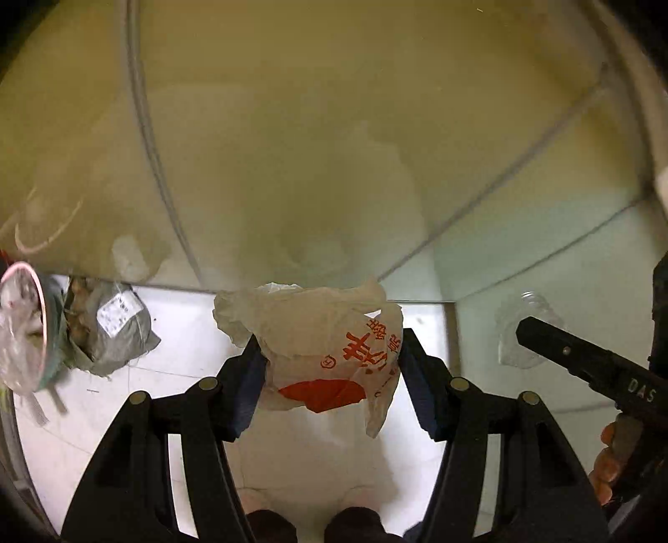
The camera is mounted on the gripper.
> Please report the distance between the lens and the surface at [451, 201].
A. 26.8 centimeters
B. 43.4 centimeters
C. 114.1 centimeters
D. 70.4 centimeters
A.
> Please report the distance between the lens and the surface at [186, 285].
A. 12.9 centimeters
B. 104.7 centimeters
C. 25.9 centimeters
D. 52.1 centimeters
D.
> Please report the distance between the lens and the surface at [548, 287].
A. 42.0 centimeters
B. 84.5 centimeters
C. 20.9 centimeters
A.
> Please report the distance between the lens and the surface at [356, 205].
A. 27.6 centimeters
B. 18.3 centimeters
A.
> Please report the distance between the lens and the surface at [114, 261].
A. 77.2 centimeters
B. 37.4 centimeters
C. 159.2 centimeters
B.
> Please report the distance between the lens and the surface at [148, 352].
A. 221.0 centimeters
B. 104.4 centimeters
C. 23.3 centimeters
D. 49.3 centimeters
D.
